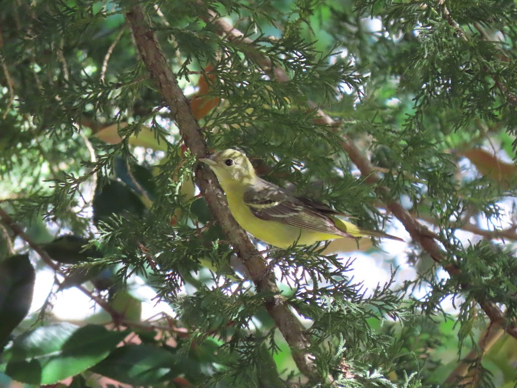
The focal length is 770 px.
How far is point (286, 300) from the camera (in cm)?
49.5
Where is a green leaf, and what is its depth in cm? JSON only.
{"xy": [59, 351], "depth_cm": 56.3}
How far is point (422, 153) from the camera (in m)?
0.572
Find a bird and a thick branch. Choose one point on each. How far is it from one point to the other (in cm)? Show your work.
Bird: pixel (276, 207), depth: about 60.0 cm
Thick branch: pixel (216, 194), depth: about 53.0 cm
Gap across the image: about 4.4 cm
Depth gap = 60.0 - 53.0 = 7.0 cm
Distance = sqrt(gap across the image^2 + depth gap^2) = sqrt(4.4^2 + 7.0^2) = 8.3 cm
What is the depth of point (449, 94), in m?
0.530
